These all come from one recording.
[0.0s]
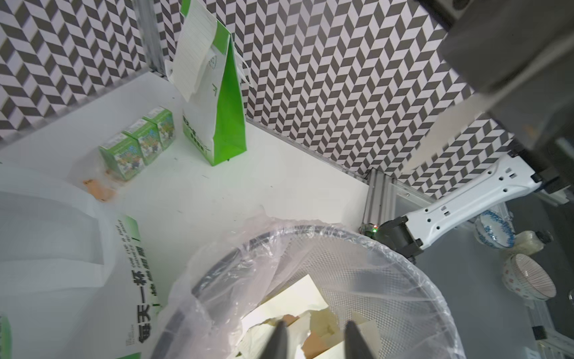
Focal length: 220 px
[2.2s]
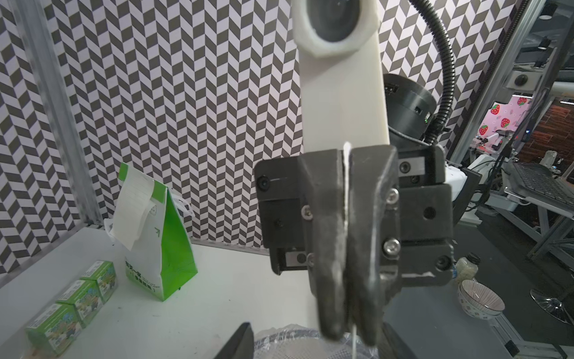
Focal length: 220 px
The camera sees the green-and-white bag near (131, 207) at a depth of 17.4 inches.
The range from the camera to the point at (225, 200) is 26.8 inches.
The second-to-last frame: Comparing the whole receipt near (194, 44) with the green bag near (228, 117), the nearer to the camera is the whole receipt.
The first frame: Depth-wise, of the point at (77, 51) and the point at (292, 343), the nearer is the point at (292, 343).
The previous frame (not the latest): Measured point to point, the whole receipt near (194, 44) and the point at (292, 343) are 17.5 inches apart.
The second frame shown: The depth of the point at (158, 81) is 22.1 inches.
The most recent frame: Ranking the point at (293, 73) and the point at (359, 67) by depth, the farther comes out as the point at (293, 73).
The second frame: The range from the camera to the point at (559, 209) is 16.4 inches.
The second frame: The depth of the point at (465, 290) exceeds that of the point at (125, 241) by 5.3 inches.
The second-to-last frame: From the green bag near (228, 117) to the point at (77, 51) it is 13.1 inches.
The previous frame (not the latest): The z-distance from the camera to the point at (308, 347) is 9.3 inches.
